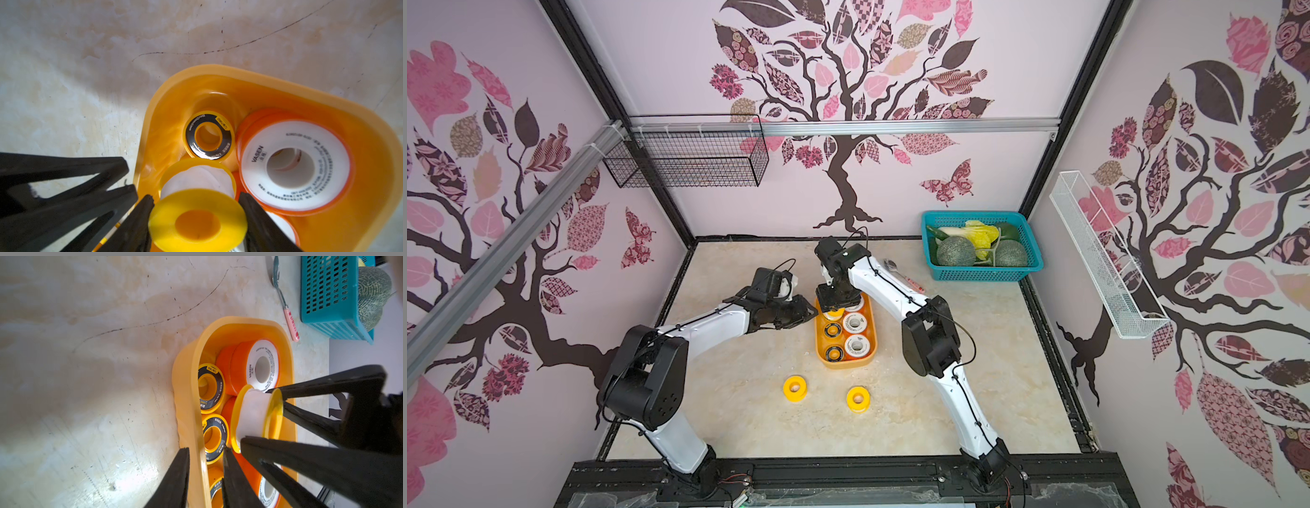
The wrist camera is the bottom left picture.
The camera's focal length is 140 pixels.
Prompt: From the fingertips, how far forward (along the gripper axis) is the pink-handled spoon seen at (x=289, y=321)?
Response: approx. 267 mm

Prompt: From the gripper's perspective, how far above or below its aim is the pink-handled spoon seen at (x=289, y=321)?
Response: up: 51 mm

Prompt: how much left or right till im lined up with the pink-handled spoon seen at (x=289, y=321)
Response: right: 192 mm

